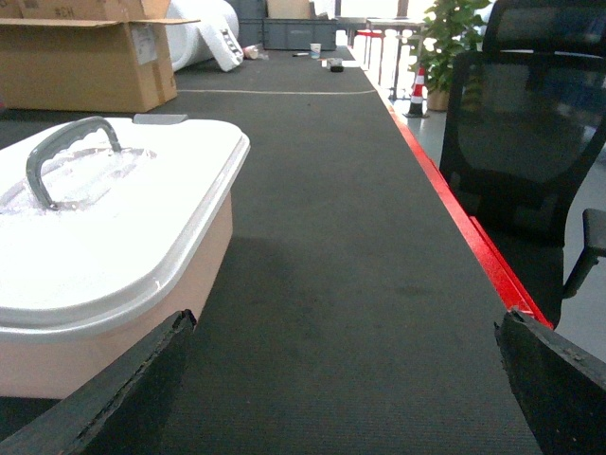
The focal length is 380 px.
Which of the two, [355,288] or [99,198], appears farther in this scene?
[355,288]

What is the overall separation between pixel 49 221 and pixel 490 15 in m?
1.314

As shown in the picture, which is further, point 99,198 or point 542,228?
point 542,228

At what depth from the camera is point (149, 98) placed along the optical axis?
1.193 metres

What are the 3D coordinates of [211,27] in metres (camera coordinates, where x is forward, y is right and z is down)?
(1.813, -0.466, -1.003)

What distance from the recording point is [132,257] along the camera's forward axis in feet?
0.803

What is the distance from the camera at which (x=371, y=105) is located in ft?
4.238

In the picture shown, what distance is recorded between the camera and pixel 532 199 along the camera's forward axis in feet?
4.107

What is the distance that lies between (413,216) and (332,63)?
1656 millimetres

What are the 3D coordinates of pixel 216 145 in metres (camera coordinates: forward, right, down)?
(0.407, -0.099, -0.097)

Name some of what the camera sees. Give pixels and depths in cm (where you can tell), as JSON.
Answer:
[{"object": "box", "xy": [105, 257], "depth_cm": 24.5}, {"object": "black mesh chair", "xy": [530, 142]}]

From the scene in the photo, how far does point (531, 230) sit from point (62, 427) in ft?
4.821

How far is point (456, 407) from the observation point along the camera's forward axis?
0.325 metres

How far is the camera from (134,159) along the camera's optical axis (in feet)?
1.226

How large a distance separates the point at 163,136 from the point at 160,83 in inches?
38.32

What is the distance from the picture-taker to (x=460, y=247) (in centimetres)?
53.8

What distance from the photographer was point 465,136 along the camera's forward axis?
1324 mm

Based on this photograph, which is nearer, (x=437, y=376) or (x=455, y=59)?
(x=437, y=376)
